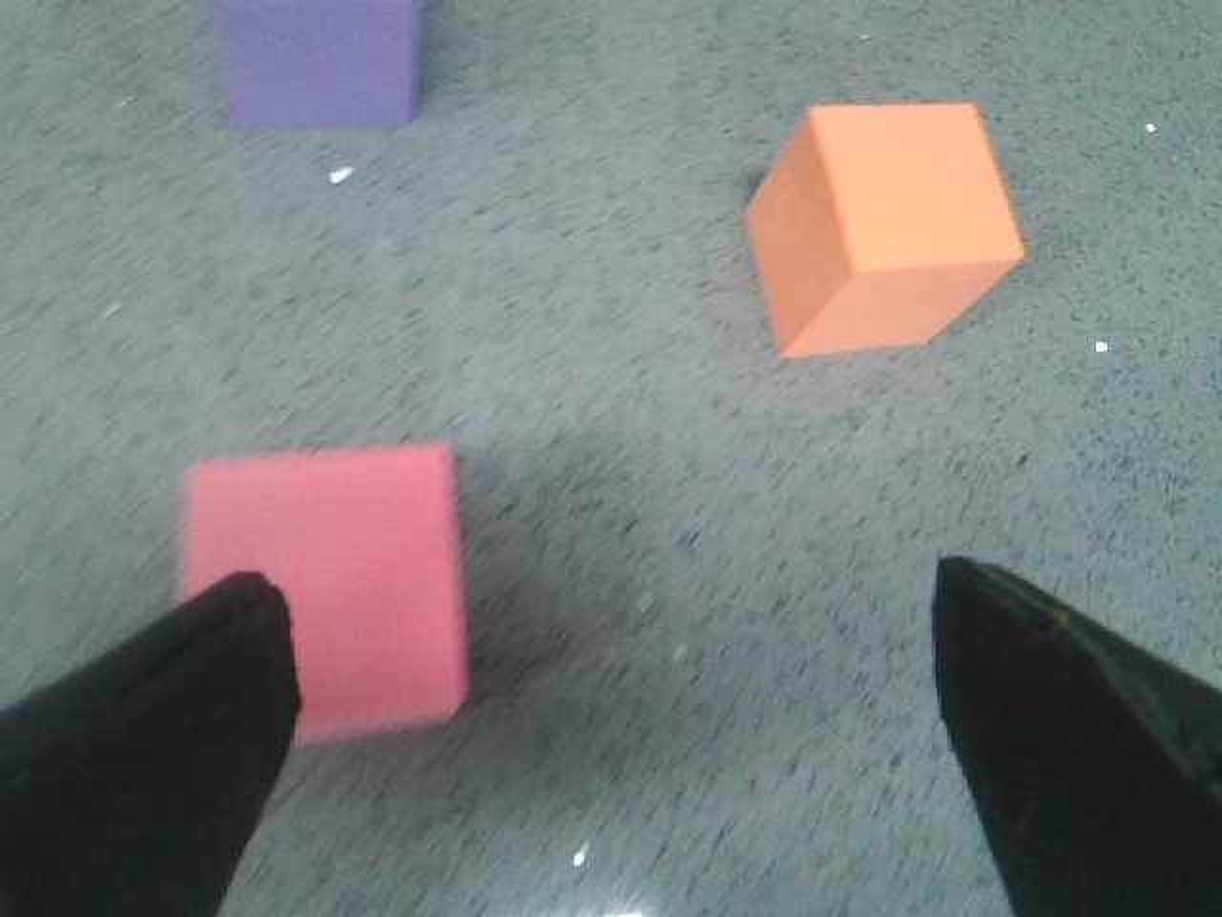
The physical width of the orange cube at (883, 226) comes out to 8.4 centimeters.
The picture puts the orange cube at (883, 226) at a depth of 28.2 centimeters.
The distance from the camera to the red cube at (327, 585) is 21.3 centimeters.
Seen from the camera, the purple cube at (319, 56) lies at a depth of 29.3 centimeters.
